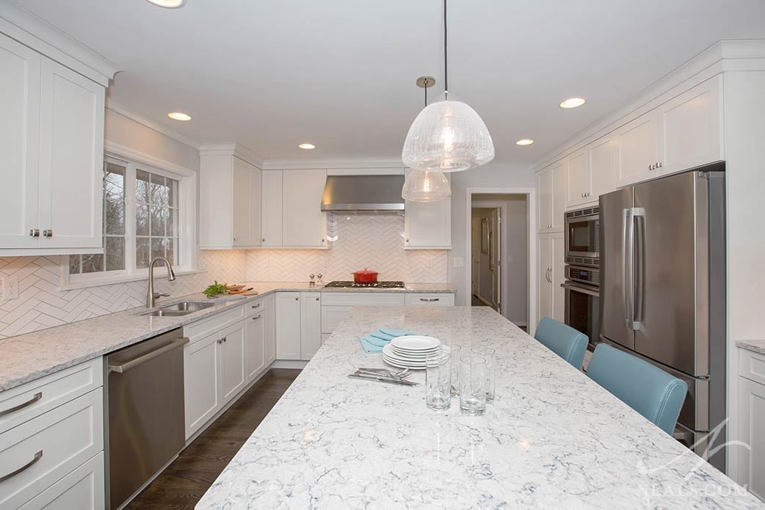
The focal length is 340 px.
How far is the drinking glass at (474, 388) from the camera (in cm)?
102.1
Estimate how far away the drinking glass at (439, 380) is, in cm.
104.3
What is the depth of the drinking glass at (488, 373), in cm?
105.2
